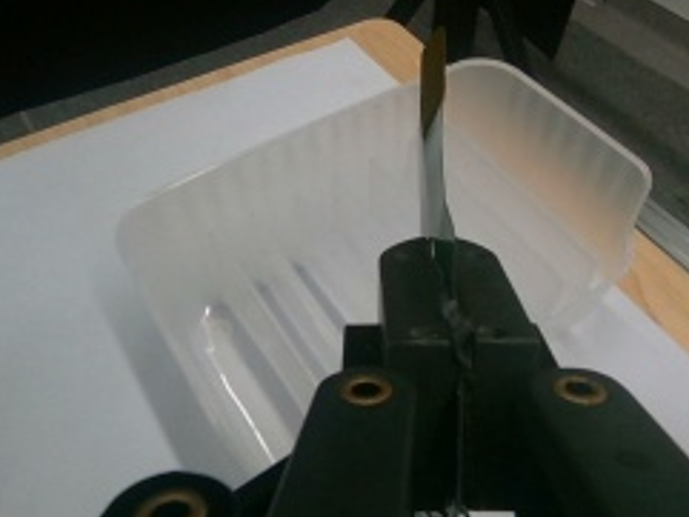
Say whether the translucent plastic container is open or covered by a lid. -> Open, with no lid on
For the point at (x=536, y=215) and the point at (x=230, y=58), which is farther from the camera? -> The point at (x=230, y=58)
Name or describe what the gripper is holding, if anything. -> A thin, flat object, seen edge-on
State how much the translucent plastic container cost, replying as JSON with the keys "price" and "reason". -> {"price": null, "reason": "The photo doesn't show what the container cost, so I can't tell."}
